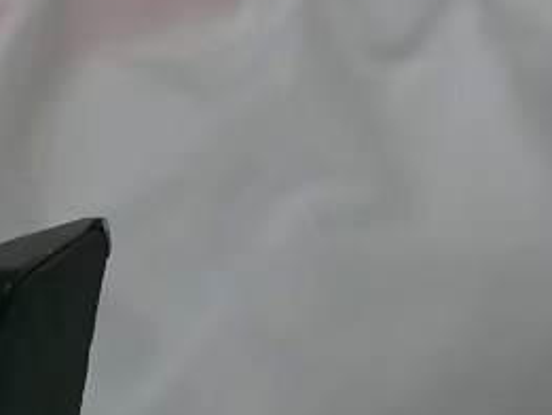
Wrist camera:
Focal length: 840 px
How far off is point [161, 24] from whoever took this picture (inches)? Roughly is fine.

9

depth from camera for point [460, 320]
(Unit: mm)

177

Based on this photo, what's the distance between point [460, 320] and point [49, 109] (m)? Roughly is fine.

0.12

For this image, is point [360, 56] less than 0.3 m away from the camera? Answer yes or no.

yes

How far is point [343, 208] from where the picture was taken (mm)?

197

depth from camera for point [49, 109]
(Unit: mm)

218

